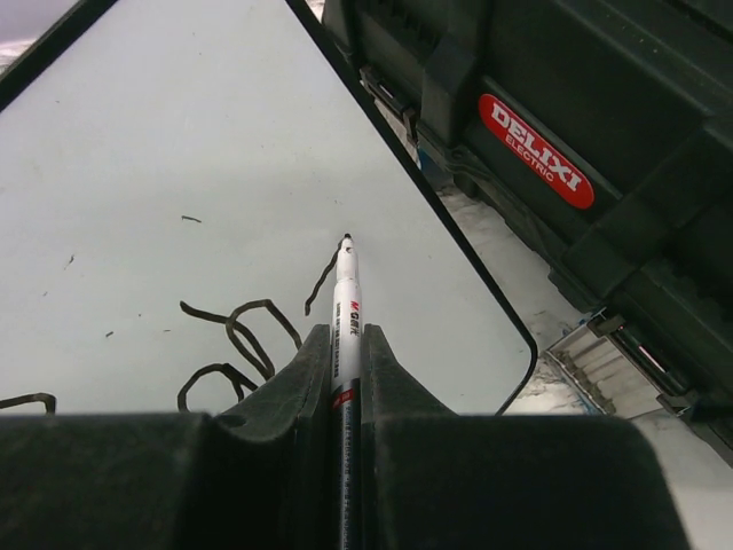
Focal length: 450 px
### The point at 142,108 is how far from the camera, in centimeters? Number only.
13.6

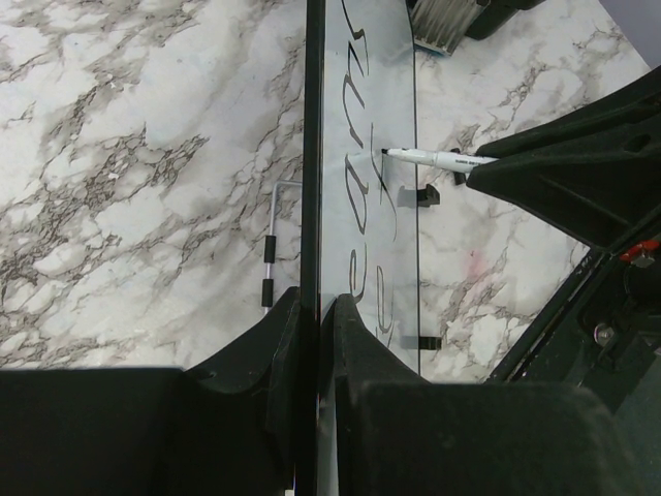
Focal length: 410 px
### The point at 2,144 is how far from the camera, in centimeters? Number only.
34.0

